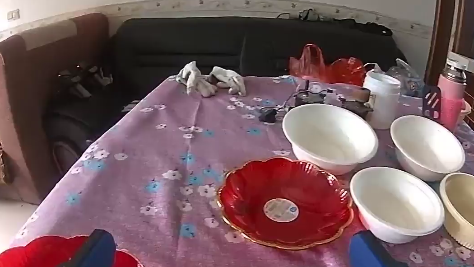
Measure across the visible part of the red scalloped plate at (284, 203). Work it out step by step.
Actual size ≈ 16.4 cm
Edges: (218, 191), (354, 216)
Apparent size = √((354 − 218)² + (216 − 191)²) = 138 px
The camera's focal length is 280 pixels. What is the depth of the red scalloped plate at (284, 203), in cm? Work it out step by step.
Distance = focal length × actual size / apparent size = 280 × 16.4 / 138 = 33.3 cm
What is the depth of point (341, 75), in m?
1.26
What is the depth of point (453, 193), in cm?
32.0
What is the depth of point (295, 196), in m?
0.36
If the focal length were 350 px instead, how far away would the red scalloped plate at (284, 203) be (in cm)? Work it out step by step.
Distance = focal length × actual size / apparent size = 350 × 16.4 / 138 = 41.6 cm
